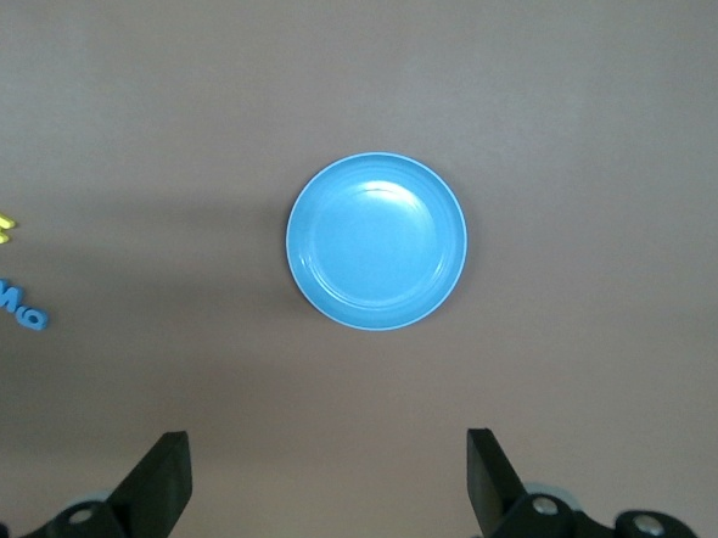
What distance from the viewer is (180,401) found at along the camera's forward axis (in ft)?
1.918

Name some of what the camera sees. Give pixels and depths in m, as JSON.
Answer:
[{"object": "blue plate", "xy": [377, 241], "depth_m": 0.530}]

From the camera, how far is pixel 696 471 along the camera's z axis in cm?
58.6

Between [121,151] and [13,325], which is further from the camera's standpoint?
[13,325]

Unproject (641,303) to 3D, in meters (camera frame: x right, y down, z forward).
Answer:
(0.328, 0.040, 0.540)

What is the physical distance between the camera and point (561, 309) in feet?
1.787

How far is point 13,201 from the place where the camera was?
53.4cm

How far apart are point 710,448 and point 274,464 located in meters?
0.544

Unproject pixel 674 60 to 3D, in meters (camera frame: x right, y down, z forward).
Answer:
(0.329, -0.218, 0.483)

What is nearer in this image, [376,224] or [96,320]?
[376,224]

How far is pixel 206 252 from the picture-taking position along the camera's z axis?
54.2 centimetres

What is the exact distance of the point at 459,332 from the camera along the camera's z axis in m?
0.555

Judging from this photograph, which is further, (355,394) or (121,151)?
(355,394)

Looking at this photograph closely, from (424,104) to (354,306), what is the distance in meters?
0.235

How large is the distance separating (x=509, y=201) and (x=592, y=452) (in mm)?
335

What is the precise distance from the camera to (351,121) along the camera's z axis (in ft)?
1.661

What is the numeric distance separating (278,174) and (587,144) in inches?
13.30

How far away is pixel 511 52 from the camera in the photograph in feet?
1.596
